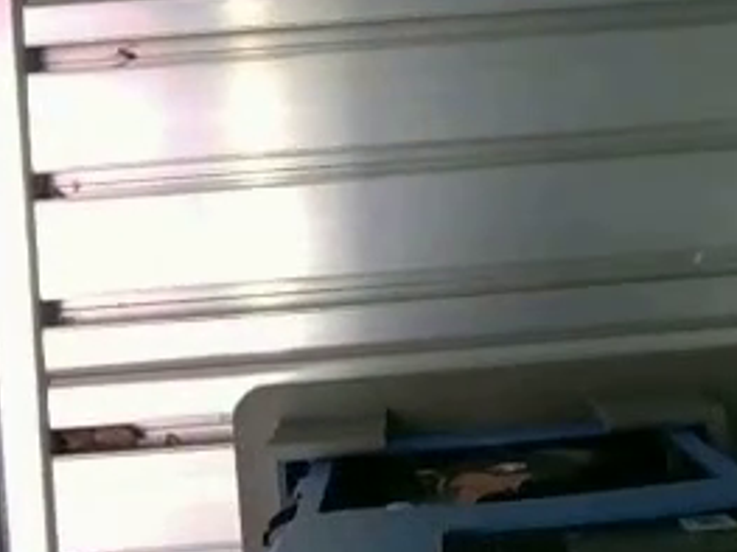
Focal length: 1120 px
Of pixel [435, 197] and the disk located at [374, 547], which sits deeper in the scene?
pixel [435, 197]
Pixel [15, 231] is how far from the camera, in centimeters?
35.3 centimeters
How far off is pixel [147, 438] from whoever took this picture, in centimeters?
36.0 centimeters
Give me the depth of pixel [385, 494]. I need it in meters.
0.286 meters
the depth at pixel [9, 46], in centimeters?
34.8 centimeters
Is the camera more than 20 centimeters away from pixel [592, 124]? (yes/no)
yes
